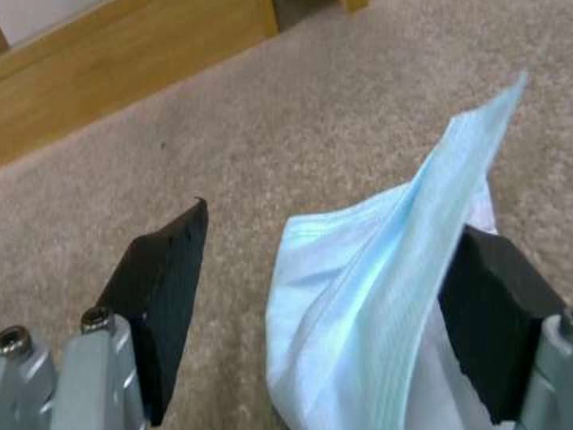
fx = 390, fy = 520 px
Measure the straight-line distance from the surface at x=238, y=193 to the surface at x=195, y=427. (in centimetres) 12.4 cm
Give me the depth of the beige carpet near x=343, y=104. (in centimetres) 27.6 cm
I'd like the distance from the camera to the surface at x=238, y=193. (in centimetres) 24.1 cm
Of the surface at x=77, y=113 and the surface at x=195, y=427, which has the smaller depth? the surface at x=195, y=427
